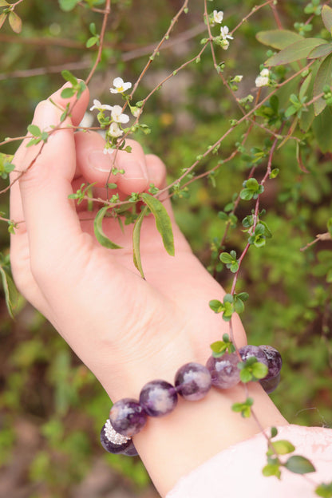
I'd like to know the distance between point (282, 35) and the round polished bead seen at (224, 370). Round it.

0.13m

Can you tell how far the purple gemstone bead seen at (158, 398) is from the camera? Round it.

0.25m

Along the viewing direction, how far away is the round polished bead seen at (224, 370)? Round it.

0.25m

